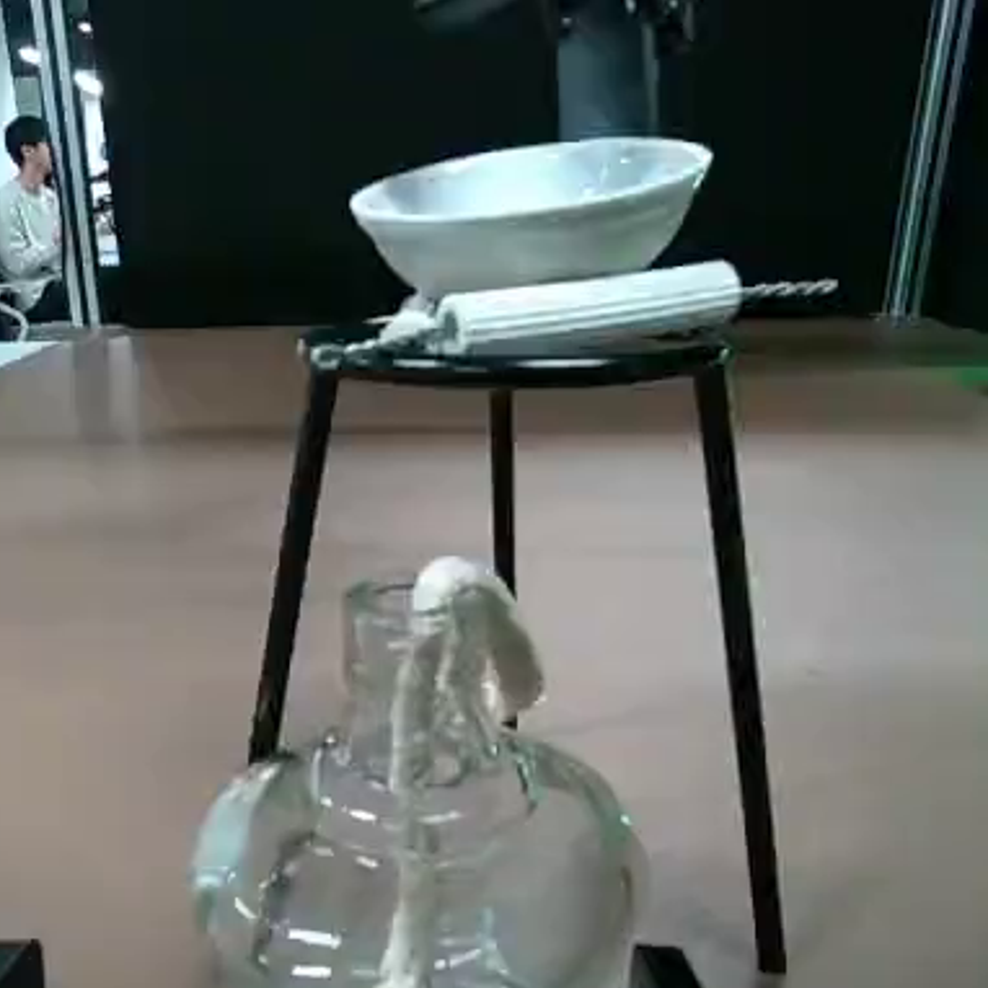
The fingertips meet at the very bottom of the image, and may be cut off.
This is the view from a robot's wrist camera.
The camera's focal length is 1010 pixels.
Prompt: In the left-right direction, how far is the clay triangle @ (x=588, y=309) from the fingers?
Response: right 4.0 cm

Prompt: In the left-right direction, how far is the crucible @ (x=528, y=228) from the fingers?
Response: right 3.0 cm

Prompt: Along the direction of approach, how far does the clay triangle @ (x=588, y=309) lie ahead of the tips?
Response: 2.8 cm

Prompt: How far in front of the tool tip does the crucible @ (x=528, y=228) sit along the tool axis, ignoring sideways offset?
Response: 2.6 cm

